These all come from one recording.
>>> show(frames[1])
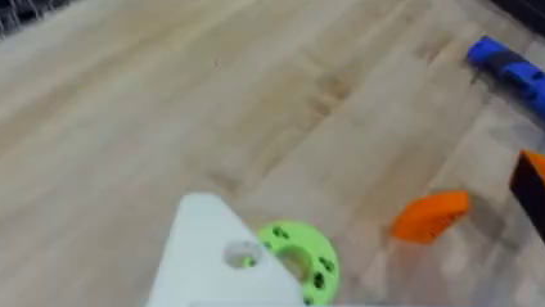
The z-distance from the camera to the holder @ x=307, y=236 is 44.2 cm.
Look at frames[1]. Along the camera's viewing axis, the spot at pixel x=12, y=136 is 47.0 cm out.
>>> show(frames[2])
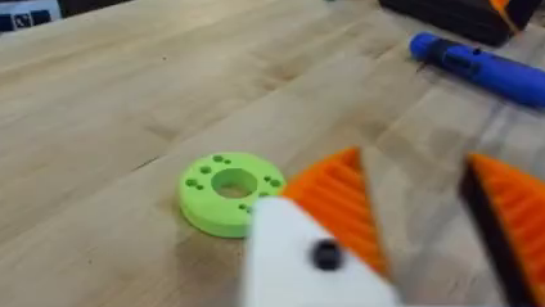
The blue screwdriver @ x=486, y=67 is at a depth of 59.0 cm.
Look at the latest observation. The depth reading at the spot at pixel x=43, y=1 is 144.0 cm.
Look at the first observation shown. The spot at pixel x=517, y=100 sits 60.6 cm from the camera.
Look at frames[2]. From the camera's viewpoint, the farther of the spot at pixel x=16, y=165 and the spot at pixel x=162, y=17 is the spot at pixel x=162, y=17.
